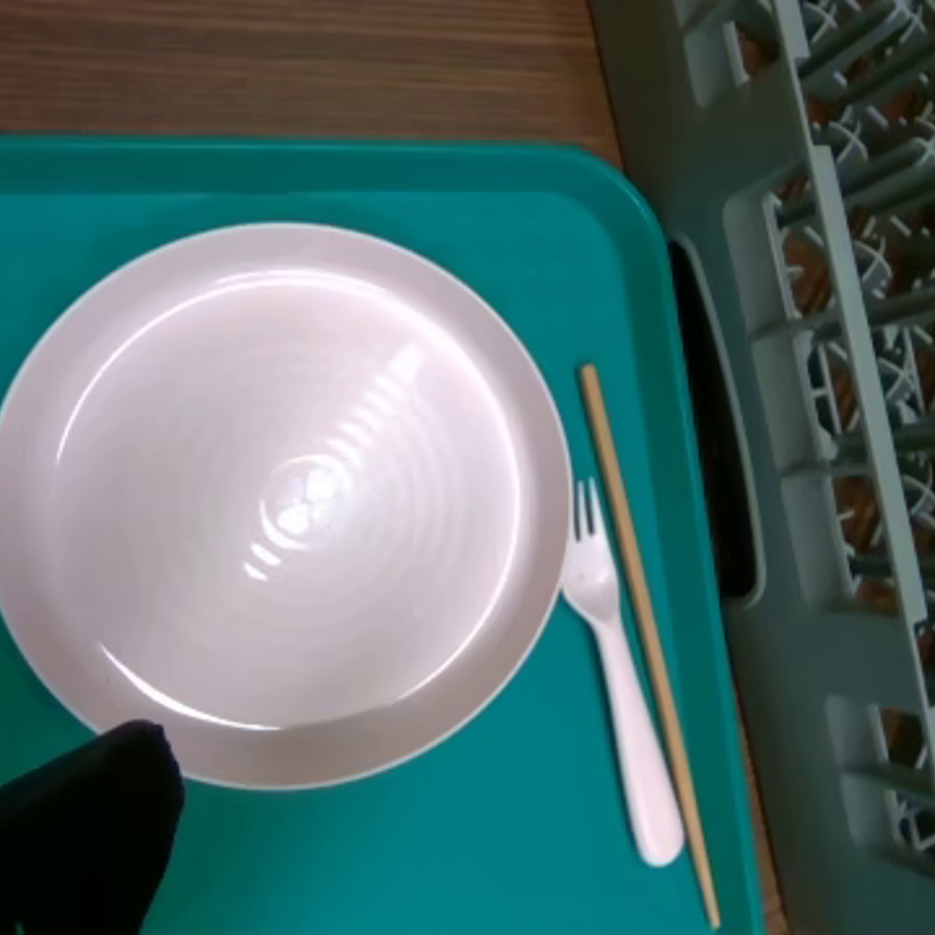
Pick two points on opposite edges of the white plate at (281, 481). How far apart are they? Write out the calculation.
Actual span: about 18.5 cm
Opposite edges: (19, 373), (539, 633)
Span in the image = sqrt((539 - 19)^2 + (633 - 373)^2) = 581 px
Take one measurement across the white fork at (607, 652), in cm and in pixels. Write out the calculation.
Actual span: about 14.3 cm
Opposite edges: (574, 520), (662, 864)
Span in the image = sqrt((662 - 574)^2 + (864 - 520)^2) = 355 px
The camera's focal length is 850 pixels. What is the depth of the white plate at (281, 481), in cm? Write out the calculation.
Depth = focal length * actual span / span in the image = 850 * 18.5 / 581 = 27.1 cm
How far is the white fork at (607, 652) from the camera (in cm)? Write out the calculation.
Depth = focal length * actual span / span in the image = 850 * 14.3 / 355 = 34.2 cm
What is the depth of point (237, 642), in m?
0.281
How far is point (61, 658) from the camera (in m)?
0.252
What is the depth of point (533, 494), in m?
0.319
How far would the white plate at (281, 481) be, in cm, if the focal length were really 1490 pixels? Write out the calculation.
Depth = focal length * actual span / span in the image = 1490 * 18.5 / 581 = 47.4 cm
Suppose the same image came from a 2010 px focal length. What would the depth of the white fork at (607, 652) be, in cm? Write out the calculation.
Depth = focal length * actual span / span in the image = 2010 * 14.3 / 355 = 81.0 cm
